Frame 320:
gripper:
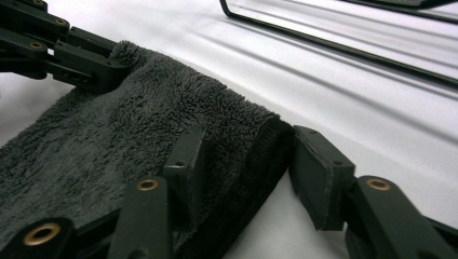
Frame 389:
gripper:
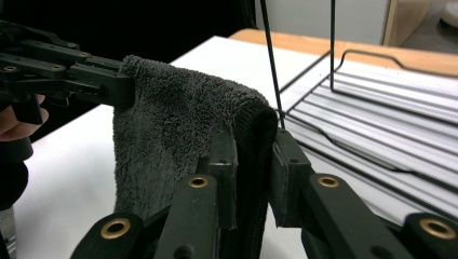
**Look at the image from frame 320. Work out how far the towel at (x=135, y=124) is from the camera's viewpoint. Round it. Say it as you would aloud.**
Eleven centimetres

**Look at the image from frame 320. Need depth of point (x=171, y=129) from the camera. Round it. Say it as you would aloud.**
Ten centimetres

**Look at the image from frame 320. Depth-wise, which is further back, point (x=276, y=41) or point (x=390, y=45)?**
Point (x=276, y=41)

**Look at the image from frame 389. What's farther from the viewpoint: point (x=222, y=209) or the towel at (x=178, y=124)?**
The towel at (x=178, y=124)

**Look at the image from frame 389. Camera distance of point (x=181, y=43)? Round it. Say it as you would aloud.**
One hundred fifty-two centimetres

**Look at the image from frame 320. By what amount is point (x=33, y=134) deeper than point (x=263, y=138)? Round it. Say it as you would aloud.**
Five centimetres

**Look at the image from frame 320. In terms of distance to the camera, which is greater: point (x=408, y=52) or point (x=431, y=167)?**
Point (x=408, y=52)

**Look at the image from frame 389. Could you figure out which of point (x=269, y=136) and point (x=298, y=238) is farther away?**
Point (x=298, y=238)

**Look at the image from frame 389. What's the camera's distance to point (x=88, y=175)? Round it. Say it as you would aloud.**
Thirty-three centimetres

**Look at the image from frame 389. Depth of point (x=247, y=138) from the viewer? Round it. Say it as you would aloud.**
Nine centimetres

